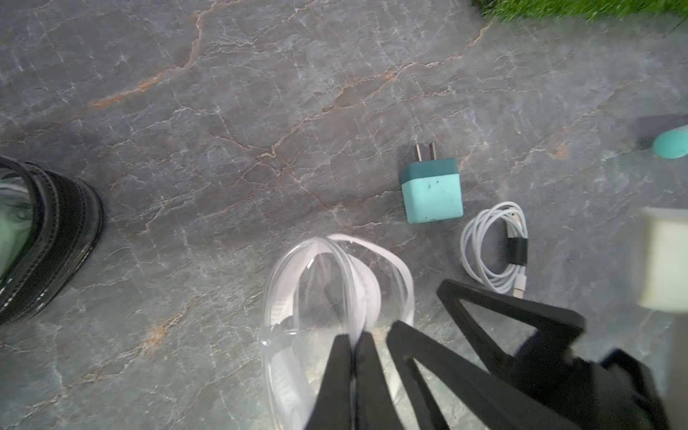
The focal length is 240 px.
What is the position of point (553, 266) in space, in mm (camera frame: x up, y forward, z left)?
(-48, 227, -194)

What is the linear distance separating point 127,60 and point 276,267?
0.192 m

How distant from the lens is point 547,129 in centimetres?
23.9

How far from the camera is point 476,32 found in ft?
0.778

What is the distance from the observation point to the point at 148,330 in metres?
0.175

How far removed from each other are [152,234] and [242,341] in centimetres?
10.1

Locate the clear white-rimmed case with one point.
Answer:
[363, 245]

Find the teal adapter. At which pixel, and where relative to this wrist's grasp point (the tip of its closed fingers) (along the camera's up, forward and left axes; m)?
[434, 194], offset (0.064, 0.092, -0.067)

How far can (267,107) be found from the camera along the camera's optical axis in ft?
0.661

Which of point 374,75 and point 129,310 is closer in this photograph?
point 129,310

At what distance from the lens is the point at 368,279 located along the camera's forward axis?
12.3 centimetres

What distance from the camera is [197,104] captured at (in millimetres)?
194

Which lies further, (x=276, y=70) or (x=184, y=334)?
(x=276, y=70)

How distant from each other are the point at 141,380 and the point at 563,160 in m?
0.401

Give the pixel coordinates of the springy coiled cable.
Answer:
[491,256]

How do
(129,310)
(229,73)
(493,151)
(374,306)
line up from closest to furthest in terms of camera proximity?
1. (374,306)
2. (129,310)
3. (229,73)
4. (493,151)

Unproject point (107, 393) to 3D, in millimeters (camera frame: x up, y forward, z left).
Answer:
(-118, 168, 167)

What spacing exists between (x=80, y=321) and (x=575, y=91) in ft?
1.541

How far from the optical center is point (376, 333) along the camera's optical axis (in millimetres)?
197

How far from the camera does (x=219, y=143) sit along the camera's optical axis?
7.62 inches
